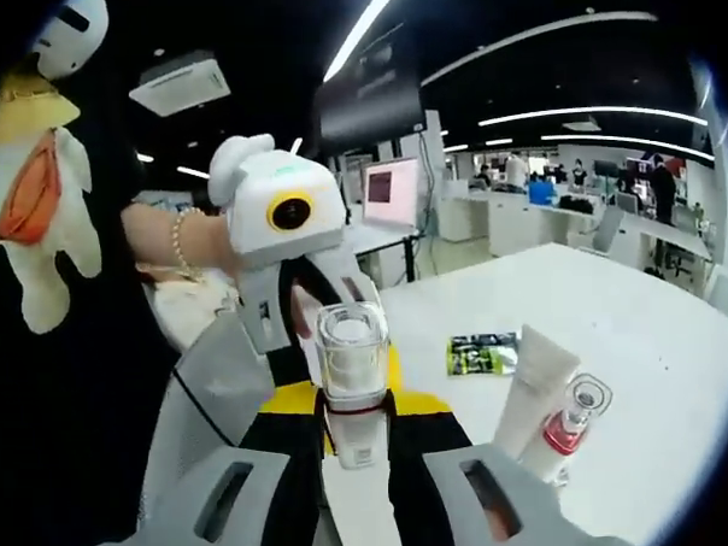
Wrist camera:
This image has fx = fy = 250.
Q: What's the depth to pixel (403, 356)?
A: 45.0 cm
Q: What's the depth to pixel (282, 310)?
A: 15.6 cm
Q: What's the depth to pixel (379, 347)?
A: 9.8 cm
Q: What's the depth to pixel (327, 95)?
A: 87.7 cm
